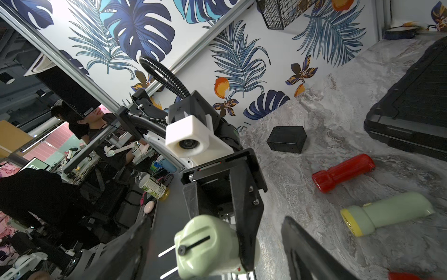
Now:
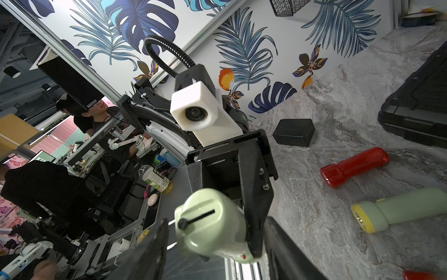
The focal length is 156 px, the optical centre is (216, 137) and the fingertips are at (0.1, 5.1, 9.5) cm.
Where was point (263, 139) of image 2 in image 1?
[251, 158]
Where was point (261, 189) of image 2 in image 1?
[252, 204]
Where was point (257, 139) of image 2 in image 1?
[246, 157]
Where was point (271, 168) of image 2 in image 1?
[261, 182]
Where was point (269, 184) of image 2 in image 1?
[259, 199]
